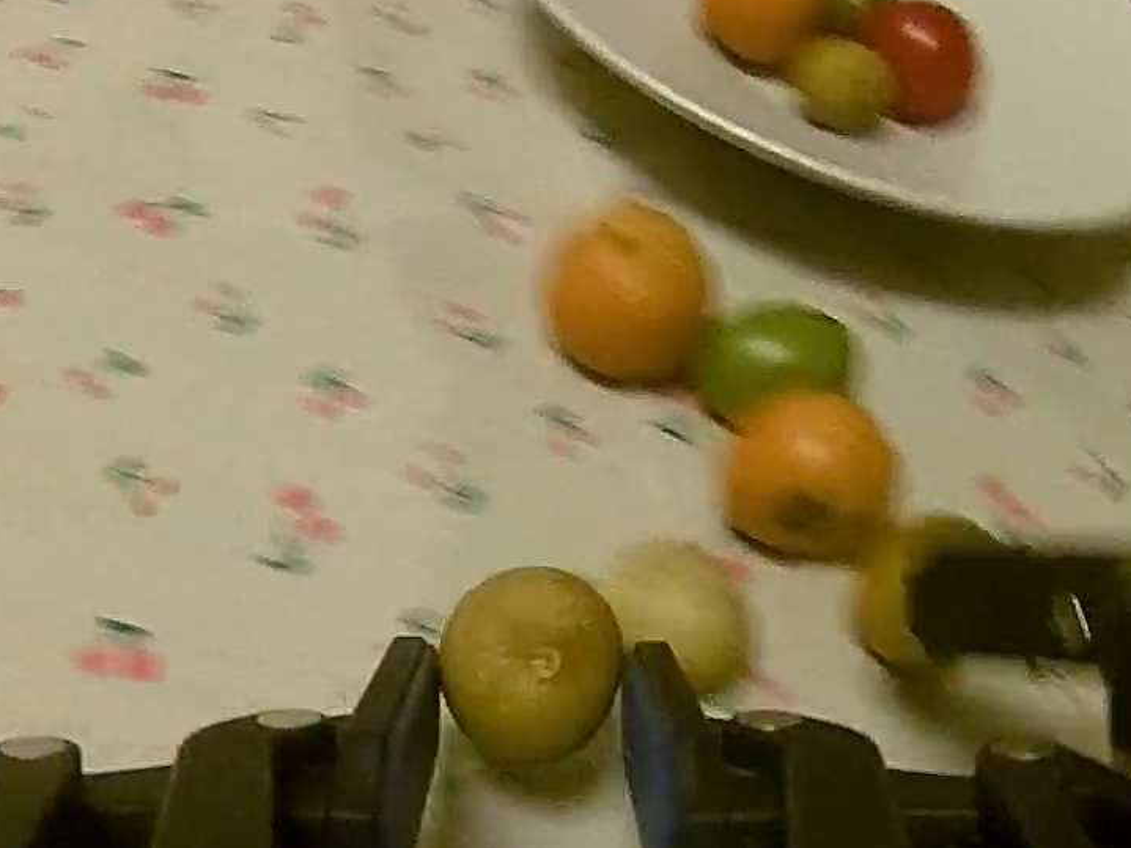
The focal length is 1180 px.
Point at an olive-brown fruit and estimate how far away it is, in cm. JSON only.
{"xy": [529, 663], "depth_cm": 14.1}
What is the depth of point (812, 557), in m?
0.227
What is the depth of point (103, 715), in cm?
18.4
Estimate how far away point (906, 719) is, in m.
0.206
